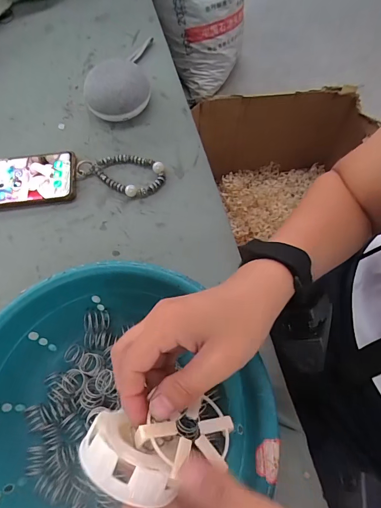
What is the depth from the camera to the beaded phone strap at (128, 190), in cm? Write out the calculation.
Edge pixels: (77, 163), (164, 183)
Physical span across the line of sight ≈ 12.4 cm
Span in the image = √((164 - 77)² + (183 - 163)²) = 89 px
Focal length ≈ 340 px
Distance = focal length × physical span / span in the image = 340 × 12.4 / 89 = 47.4 cm
